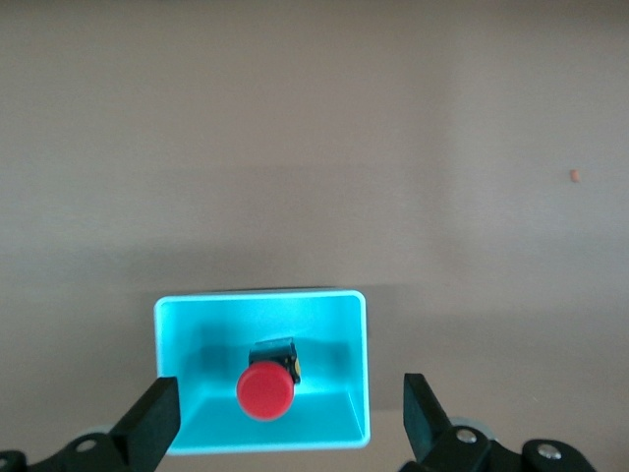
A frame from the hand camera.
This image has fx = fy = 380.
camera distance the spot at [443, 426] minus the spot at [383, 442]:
-21.8 centimetres
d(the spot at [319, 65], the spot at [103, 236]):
23.6 centimetres
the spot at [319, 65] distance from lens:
32.4 centimetres
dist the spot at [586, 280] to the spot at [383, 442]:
22.6 centimetres
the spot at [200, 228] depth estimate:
32.5 centimetres
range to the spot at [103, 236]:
32.5 centimetres
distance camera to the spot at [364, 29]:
32.4 centimetres
